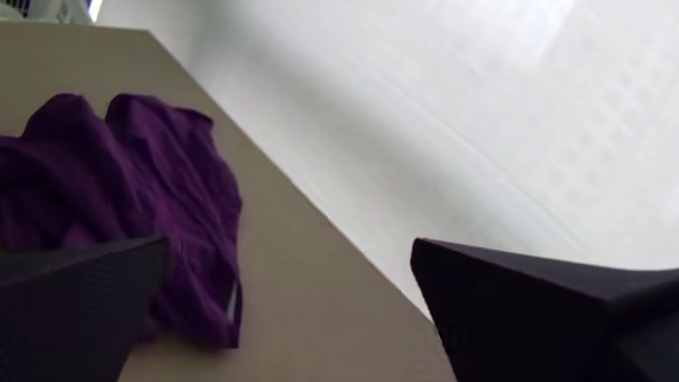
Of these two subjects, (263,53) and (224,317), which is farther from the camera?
(263,53)

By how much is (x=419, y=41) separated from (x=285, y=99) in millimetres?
270

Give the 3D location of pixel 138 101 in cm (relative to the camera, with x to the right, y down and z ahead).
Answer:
(-24.4, -10.6, 42.6)

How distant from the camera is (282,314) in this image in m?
0.40

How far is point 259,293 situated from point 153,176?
17.0 centimetres

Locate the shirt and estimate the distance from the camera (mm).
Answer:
(119,184), 303 mm

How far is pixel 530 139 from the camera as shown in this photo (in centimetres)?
50.1

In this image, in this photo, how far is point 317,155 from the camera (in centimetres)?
68.6

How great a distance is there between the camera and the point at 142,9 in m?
0.86

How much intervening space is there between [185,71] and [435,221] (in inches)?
21.25

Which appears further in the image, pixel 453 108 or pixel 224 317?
pixel 453 108

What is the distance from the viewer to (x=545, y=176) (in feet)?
1.64

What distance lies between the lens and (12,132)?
1.128 ft

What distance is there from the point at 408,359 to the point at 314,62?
490 millimetres

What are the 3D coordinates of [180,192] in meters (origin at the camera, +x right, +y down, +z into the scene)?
(-0.174, 0.004, 0.410)

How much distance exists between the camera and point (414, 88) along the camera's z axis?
1.885 feet

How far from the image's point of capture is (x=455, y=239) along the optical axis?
58.7cm

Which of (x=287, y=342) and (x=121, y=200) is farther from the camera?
(x=287, y=342)
